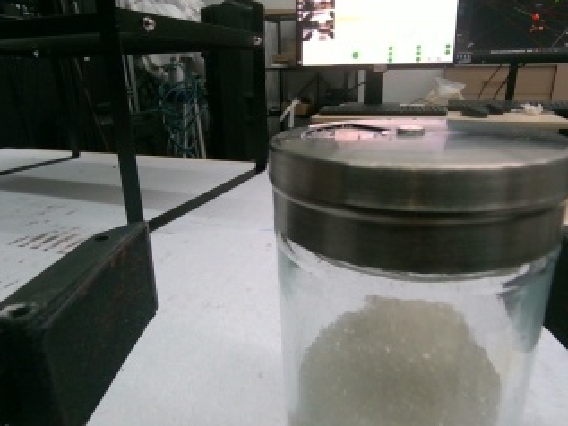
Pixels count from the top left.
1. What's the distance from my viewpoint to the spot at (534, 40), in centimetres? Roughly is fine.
about 130 cm
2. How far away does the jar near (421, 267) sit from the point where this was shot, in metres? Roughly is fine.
about 0.05 m
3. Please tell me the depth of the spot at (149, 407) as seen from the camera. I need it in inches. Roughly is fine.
about 6 in
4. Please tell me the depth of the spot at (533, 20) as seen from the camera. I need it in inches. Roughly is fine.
about 51 in
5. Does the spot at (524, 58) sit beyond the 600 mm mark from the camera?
yes
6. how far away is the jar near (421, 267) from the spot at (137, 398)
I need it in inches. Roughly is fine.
about 5 in
